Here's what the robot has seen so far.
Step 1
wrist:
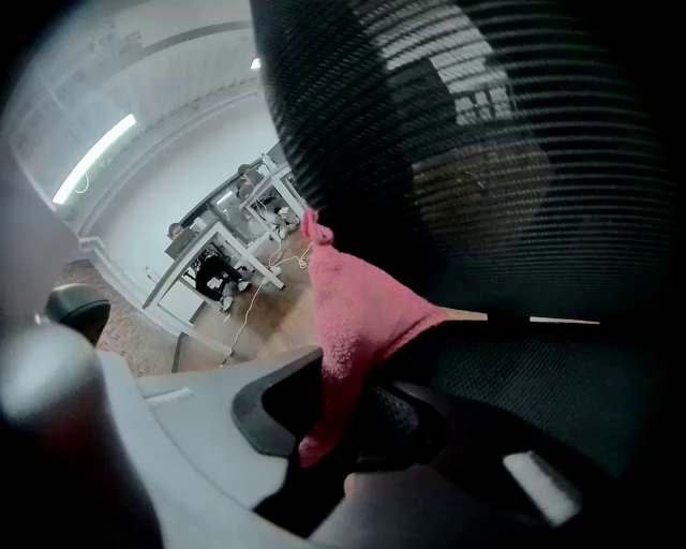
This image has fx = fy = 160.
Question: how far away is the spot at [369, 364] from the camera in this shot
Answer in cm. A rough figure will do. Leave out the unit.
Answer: 9

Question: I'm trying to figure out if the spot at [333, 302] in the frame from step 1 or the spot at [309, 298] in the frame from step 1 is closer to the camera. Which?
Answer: spot at [333, 302] in the frame from step 1

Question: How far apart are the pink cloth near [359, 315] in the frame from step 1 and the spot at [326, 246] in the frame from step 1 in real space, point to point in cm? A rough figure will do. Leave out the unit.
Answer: 5

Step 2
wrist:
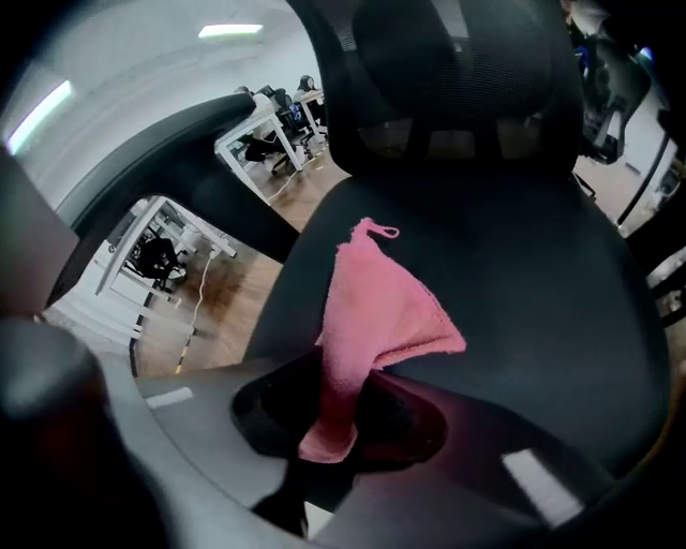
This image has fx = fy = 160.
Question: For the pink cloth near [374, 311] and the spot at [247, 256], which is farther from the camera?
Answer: spot at [247, 256]

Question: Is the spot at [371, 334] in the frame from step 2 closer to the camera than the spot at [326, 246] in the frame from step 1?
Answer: yep

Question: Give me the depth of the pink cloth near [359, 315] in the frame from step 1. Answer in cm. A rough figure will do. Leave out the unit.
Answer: 9

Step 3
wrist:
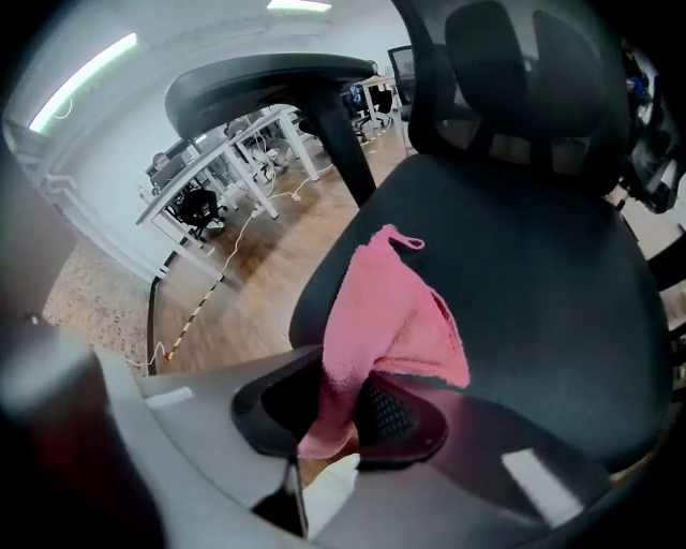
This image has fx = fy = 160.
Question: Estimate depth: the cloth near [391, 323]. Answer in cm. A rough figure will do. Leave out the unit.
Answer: 9

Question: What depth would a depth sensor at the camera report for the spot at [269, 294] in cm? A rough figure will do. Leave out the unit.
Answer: 86

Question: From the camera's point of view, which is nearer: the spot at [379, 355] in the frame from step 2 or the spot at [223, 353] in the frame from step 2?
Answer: spot at [379, 355] in the frame from step 2

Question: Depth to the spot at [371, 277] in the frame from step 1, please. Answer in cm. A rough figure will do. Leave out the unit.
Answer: 10

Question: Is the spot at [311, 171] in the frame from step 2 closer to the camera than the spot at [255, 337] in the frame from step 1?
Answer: nope

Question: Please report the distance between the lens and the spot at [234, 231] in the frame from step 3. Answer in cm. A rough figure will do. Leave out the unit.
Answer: 141

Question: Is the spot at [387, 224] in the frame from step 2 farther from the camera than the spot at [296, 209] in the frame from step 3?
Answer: nope

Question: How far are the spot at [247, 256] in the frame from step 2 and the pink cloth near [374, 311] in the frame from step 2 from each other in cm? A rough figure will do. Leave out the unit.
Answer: 125

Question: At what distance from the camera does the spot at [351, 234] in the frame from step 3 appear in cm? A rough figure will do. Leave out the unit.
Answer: 17

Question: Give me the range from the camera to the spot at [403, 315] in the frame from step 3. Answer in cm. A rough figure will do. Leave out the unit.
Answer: 9

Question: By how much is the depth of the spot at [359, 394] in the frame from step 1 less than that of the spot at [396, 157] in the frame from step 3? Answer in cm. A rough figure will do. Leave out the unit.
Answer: 124

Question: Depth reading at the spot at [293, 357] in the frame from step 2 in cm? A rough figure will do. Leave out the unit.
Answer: 7

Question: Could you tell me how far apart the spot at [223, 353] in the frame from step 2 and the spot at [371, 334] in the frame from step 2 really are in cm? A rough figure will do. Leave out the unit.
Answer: 105

